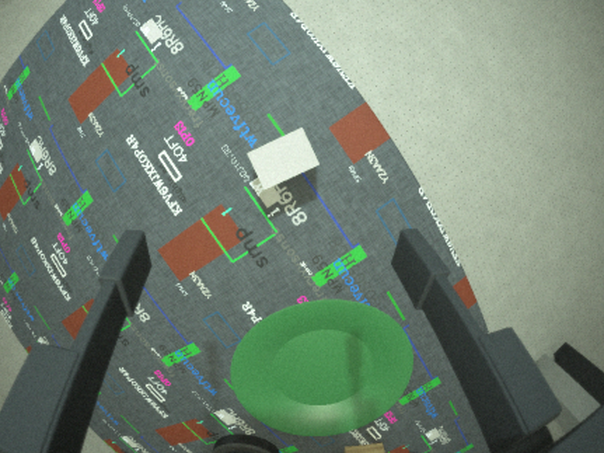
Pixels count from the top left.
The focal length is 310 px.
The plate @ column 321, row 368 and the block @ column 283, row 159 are 21.6 centimetres apart.
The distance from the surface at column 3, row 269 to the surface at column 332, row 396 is 47.2 centimetres.
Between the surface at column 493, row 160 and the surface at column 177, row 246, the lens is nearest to the surface at column 177, row 246.
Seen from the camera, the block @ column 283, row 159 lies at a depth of 21.7 centimetres.
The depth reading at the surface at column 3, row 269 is 28.2 centimetres.
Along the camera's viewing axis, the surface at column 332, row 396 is 30.7 centimetres out.
